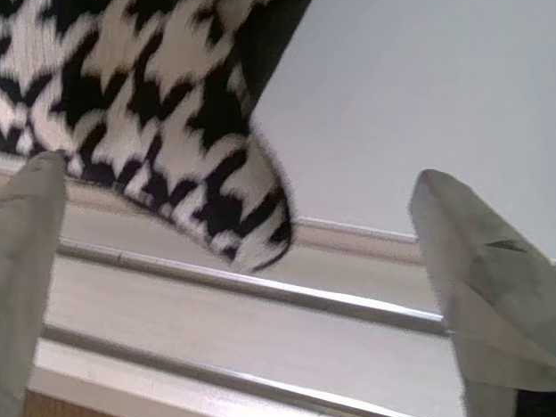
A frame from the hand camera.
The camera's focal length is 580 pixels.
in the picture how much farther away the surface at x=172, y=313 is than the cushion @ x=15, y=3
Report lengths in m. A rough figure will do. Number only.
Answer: 0.13
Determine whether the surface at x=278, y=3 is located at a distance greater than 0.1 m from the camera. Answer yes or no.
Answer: yes
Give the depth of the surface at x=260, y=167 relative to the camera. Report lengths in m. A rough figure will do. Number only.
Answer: 0.13
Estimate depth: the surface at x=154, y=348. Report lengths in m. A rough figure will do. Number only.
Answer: 0.26
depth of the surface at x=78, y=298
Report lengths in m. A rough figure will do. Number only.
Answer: 0.26
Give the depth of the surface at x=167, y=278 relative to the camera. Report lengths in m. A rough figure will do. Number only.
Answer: 0.26
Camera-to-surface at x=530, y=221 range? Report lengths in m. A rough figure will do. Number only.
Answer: 0.23
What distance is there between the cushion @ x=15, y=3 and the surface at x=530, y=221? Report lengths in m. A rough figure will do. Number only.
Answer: 0.19
